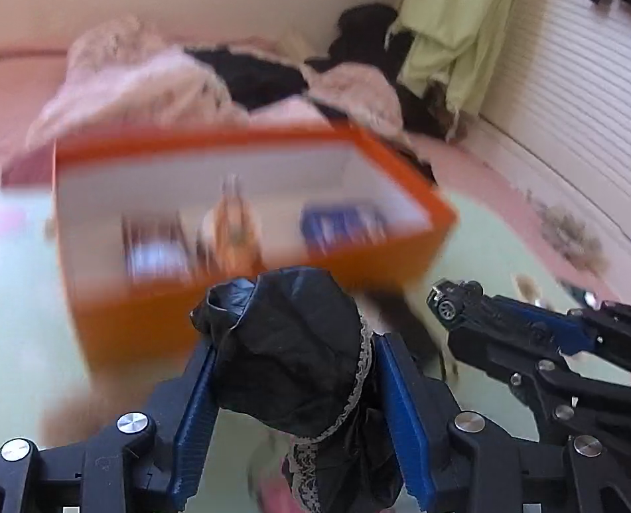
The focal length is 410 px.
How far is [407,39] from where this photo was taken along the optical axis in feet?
3.42

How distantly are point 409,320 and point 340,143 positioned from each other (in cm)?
16.1

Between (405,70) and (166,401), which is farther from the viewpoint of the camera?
(405,70)

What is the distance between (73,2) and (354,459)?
1376 mm

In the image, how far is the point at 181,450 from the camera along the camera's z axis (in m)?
0.07

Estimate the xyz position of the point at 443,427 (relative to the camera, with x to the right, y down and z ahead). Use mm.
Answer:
(28, 37, 81)

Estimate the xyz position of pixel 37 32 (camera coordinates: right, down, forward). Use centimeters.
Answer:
(-86.7, -69.4, 91.7)

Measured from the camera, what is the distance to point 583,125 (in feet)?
2.50

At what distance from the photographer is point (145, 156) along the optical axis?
0.24 m

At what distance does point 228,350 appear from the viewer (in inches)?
4.26

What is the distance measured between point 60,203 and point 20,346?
96mm

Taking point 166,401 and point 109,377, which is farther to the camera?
point 109,377

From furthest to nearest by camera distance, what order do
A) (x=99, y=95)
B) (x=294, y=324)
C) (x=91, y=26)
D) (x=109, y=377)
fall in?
(x=91, y=26)
(x=99, y=95)
(x=109, y=377)
(x=294, y=324)

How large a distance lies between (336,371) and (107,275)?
171mm

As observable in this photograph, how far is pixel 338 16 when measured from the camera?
4.110 feet

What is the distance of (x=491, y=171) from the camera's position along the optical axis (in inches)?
40.12

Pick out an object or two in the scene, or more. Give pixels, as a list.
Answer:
- open orange box [255,219]

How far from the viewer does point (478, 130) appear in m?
1.06
